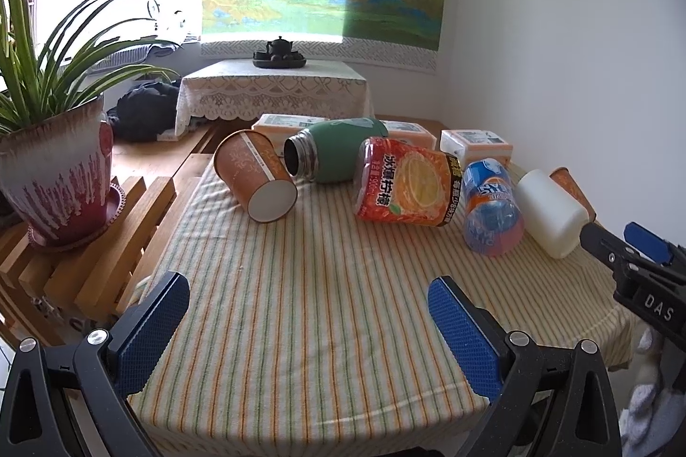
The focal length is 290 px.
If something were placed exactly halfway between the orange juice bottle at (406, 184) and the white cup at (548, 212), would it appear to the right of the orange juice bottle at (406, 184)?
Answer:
yes
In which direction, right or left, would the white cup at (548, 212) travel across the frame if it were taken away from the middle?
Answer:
right
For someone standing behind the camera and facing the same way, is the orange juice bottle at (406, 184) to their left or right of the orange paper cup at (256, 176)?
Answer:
right
